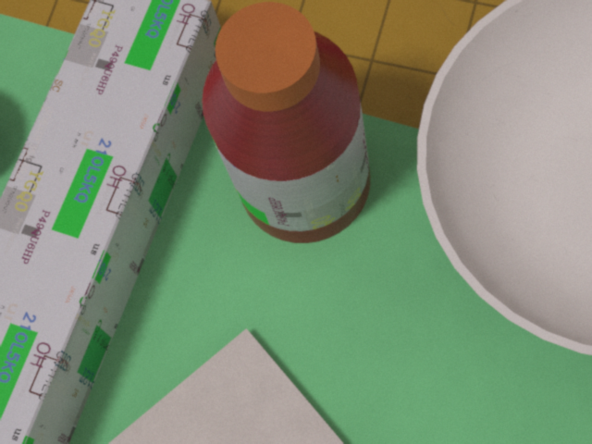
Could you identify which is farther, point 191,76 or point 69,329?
point 191,76

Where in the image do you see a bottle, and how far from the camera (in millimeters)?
[288, 124], 355 millimeters

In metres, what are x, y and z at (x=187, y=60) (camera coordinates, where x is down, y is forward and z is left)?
(-0.059, 0.423, 0.040)

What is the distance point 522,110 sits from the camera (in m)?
0.437

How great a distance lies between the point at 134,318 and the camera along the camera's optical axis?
436mm

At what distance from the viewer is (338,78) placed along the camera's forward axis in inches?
14.29

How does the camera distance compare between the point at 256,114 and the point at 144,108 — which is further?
the point at 144,108

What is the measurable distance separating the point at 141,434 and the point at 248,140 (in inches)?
4.79

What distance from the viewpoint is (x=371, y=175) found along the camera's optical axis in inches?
17.48

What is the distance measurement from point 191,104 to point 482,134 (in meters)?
0.110

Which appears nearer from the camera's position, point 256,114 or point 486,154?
point 256,114

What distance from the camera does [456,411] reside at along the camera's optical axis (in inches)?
16.20

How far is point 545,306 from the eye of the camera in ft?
1.321

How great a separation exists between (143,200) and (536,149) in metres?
0.147

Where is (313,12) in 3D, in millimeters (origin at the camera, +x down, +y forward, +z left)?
(-85, 472, -7)

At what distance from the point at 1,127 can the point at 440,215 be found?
0.610 ft

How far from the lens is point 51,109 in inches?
16.57

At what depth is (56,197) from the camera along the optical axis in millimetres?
409
